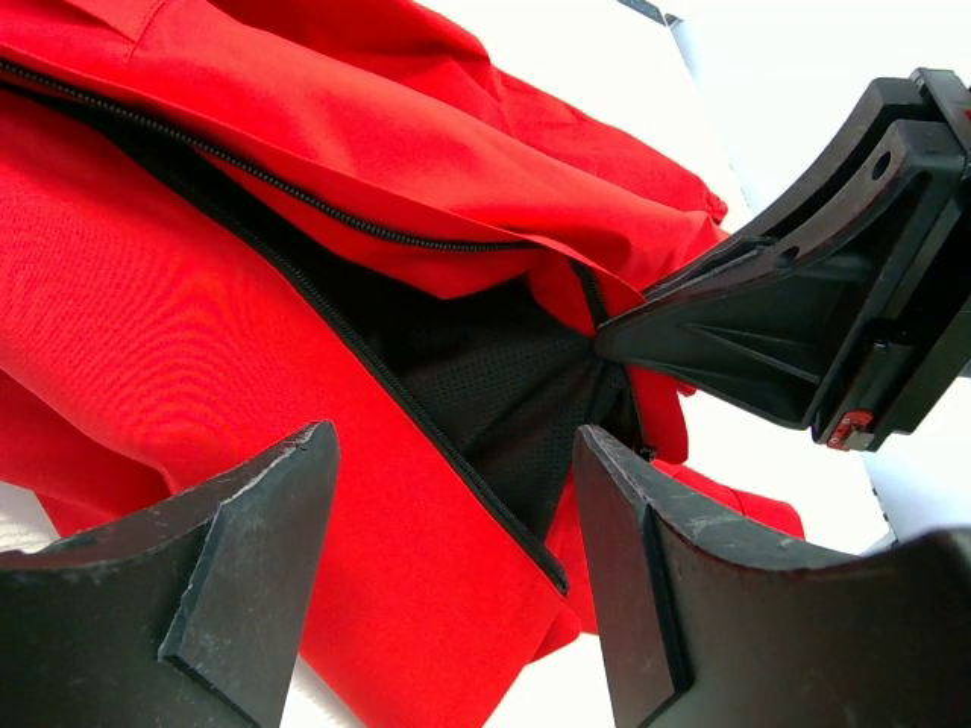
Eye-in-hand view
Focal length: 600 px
| depth to the dark zipper teeth located at (446,246) | 198 millimeters. |
| TCP advance needed to reach the red fabric located at (153,367) | 31 millimeters. |
| the red fabric located at (153,367) side relative to gripper (left/right) | Left. |
